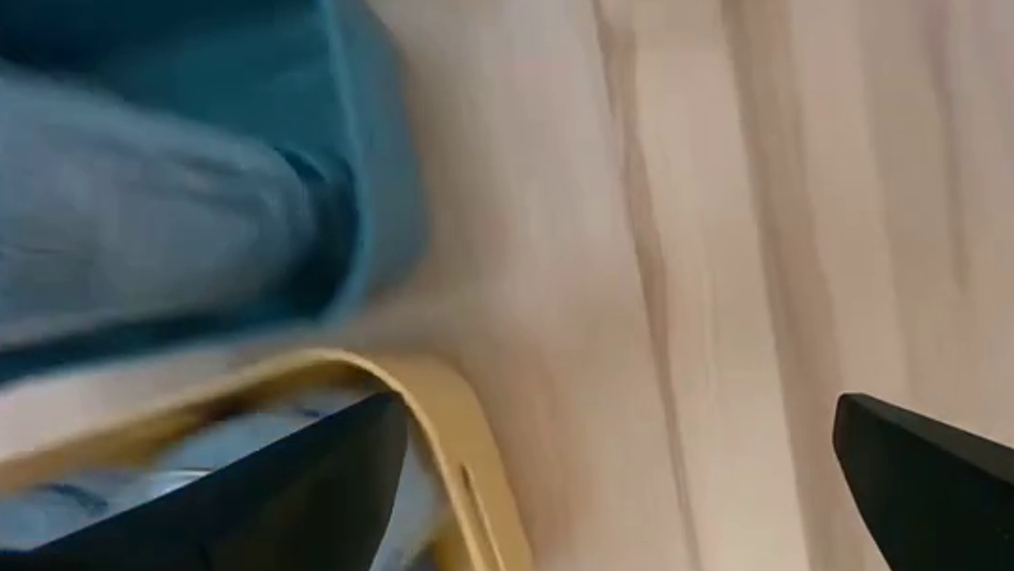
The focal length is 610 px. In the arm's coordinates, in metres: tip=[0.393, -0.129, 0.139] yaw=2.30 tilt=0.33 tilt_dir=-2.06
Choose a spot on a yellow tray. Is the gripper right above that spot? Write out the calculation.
Yellow tray: at (485, 558)
Going straight down, the gripper lands at: (647, 347)
Offset right in the image ≈ -0.048 m
Offset up in the image ≈ -0.057 m
Image right, in the arm's axes = (cos(yaw), sin(yaw)) = (cos(2.30), sin(2.30)) = (-0.666, 0.746)
Image up, in the arm's axes = (-sin(yaw), cos(yaw)) = (-0.746, -0.666)
Move = offset right × image right + offset up × image up = -0.048 × (-0.666, 0.746) + (-0.057) × (-0.746, -0.666) = (0.074, 0.002) m
Goal = tip + move = (0.393, -0.129) + (0.074, 0.002) = (0.467, -0.127) m
Distance to move = √(0.074² + 0.002²) = 0.074 m
Lined up (within 0.02 m)? 0.074 ≥ 0.02, so no
